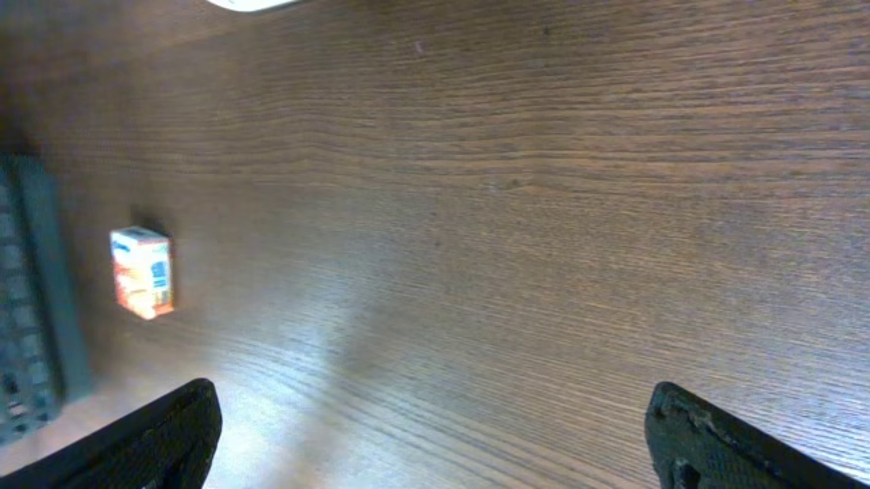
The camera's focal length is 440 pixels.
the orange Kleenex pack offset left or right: 25.9 centimetres left
